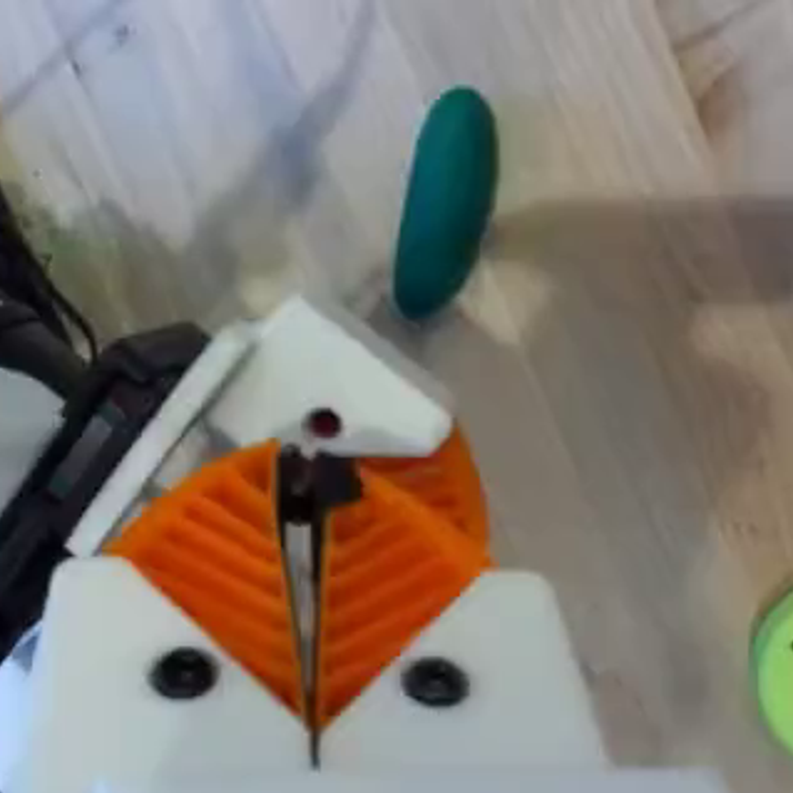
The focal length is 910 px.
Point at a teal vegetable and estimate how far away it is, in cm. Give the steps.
Pixel: (443, 202)
Edge pixels: (425, 320), (471, 88)
Span in the image = √((471 − 425)² + (320 − 88)²) = 237 px
True span ≈ 9.0 cm
Distance from the camera = focal length × true span / span in the image = 910 × 9.0 / 237 = 34.6 cm
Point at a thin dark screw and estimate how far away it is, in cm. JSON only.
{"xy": [302, 481], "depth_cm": 18.5}
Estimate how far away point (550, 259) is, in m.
0.37
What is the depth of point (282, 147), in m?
0.39
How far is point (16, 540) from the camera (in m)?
0.24
